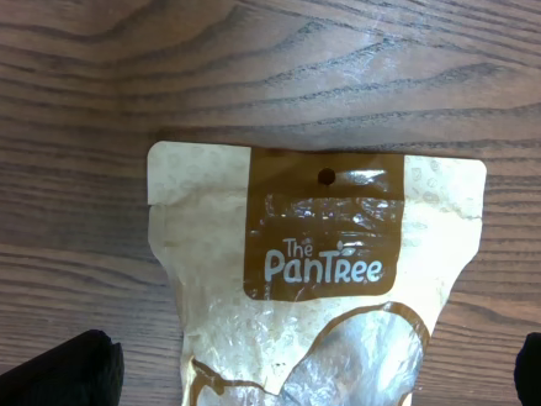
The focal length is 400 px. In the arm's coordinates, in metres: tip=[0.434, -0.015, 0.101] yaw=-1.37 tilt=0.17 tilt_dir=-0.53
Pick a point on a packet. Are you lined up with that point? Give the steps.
Packet: pixel (313, 244)
Going straight down, the gripper lands at: (282, 231)
Offset right in the picture ≈ 0.013 m
Offset up in the picture ≈ -0.006 m
Picture right, in the arm's axes = (cos(yaw), sin(yaw)) = (cos(-1.37), sin(-1.37)) = (0.199, -0.980)
Picture up, in the arm's axes = (-sin(yaw), cos(yaw)) = (0.980, 0.199)
Move = offset right * picture right + offset up * picture up = 0.013 * (0.199, -0.980) + (-0.006) * (0.980, 0.199) = (-0.003, -0.014) m
Goal = tip + move = (0.434, -0.015) + (-0.003, -0.014) = (0.431, -0.029) m
Length of the move = sqrt((-0.003)^2 + (-0.014)^2) = 0.014 m
Lined up (within 0.02 m)? 0.014 < 0.02, so yes
